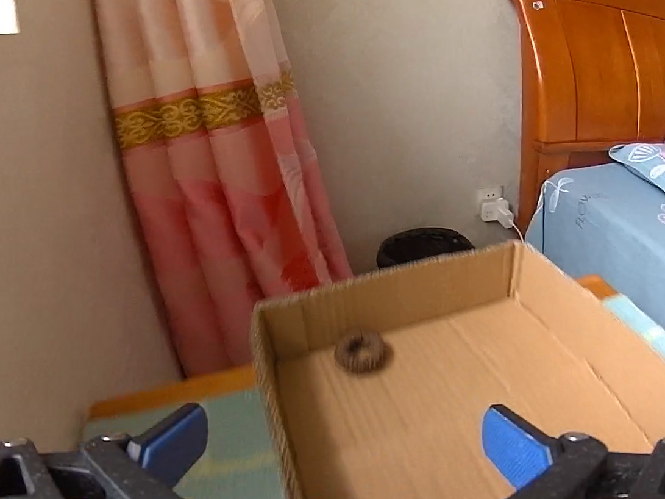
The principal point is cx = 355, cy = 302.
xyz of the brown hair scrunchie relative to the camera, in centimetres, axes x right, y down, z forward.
(1.4, 3.9, 37.2)
